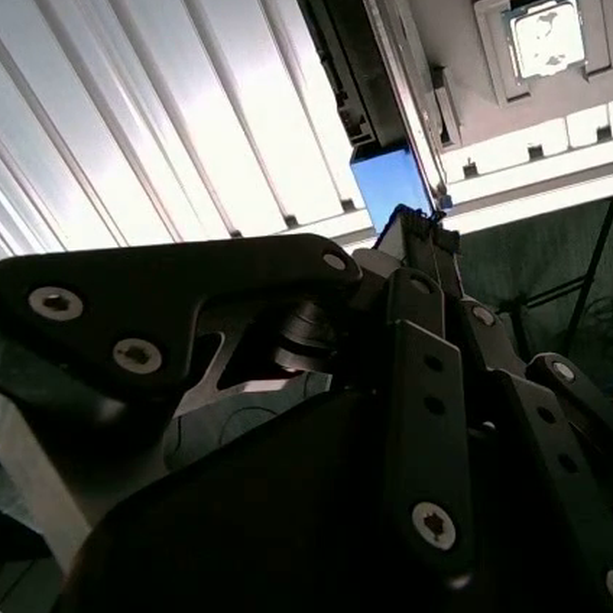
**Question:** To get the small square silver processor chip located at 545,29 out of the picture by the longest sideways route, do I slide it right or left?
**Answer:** left

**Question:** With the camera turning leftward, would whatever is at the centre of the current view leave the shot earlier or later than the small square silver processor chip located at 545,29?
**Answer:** later

